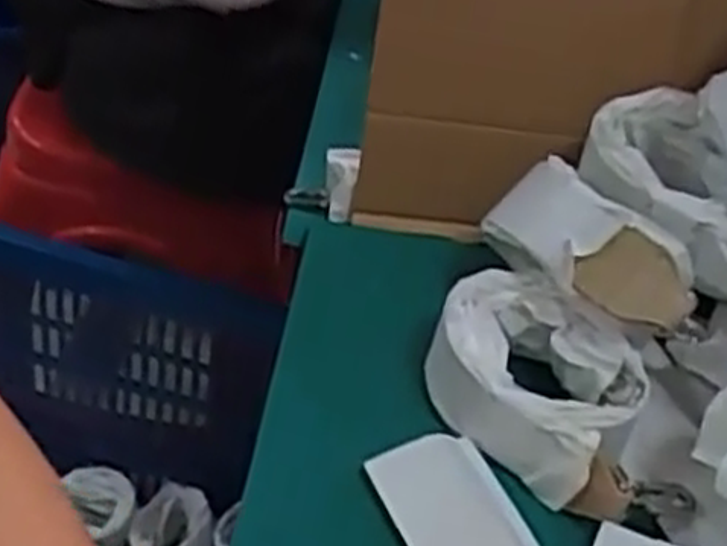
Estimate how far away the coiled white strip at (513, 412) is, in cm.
53.1
